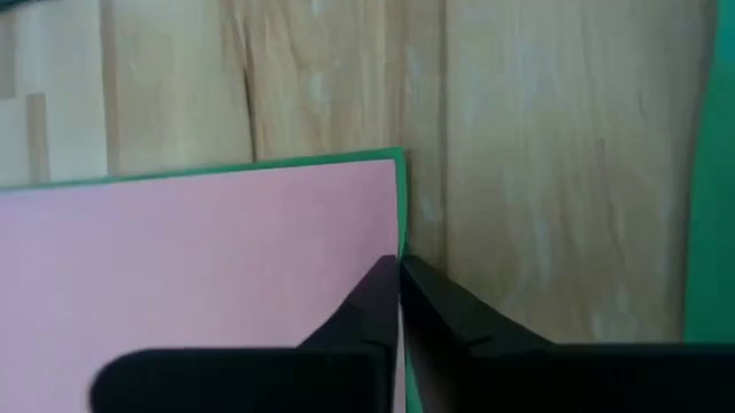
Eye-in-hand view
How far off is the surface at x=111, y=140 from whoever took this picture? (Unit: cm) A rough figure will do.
16 centimetres.

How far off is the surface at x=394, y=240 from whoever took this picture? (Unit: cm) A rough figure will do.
11 centimetres.

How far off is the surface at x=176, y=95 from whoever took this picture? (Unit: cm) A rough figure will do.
14 centimetres.

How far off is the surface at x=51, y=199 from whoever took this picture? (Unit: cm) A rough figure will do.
18 centimetres.

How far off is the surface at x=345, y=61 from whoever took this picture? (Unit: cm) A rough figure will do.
11 centimetres.

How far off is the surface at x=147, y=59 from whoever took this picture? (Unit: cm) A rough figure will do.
15 centimetres.

